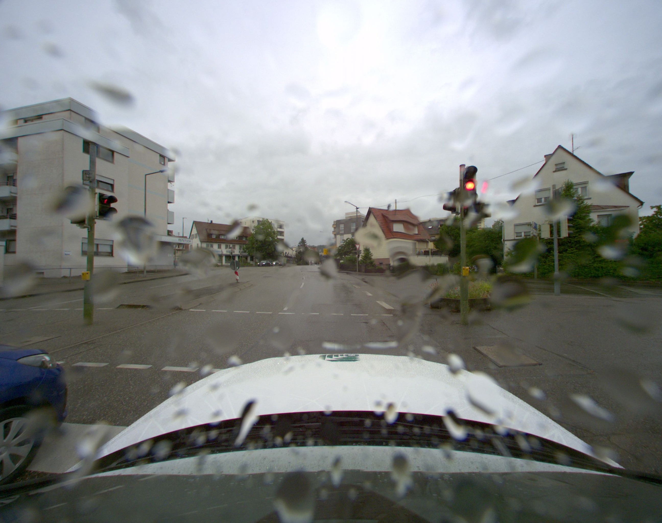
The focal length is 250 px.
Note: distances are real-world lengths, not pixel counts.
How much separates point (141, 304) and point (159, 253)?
2762cm

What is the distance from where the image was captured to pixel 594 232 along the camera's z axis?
18088mm

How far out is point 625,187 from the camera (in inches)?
750

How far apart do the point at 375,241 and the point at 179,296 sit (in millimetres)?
28726

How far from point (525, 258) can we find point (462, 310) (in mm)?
19361

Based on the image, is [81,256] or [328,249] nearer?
[81,256]

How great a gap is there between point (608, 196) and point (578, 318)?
2156cm

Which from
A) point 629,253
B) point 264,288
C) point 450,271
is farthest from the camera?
point 629,253

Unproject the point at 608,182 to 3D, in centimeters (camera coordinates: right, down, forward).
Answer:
(2102, -588, 1910)

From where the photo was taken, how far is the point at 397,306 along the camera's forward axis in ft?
27.5

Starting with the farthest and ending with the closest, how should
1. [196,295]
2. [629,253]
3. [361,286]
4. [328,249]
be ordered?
[328,249] > [629,253] > [361,286] > [196,295]

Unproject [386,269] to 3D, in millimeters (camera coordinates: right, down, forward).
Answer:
(5932, 1055, 28918)

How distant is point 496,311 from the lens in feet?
21.2

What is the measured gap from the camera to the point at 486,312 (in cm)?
643

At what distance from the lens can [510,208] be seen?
23280 mm

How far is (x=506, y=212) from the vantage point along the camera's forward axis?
23319 millimetres

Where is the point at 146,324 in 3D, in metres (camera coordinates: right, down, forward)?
(-4.50, 1.51, 5.90)

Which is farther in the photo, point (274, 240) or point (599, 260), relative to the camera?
point (274, 240)

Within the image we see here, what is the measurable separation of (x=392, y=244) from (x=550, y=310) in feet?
87.7

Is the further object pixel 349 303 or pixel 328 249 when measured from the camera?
pixel 328 249

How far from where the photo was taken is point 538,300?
7969 millimetres

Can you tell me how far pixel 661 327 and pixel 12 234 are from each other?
38.7 m

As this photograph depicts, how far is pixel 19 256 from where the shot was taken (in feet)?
68.5
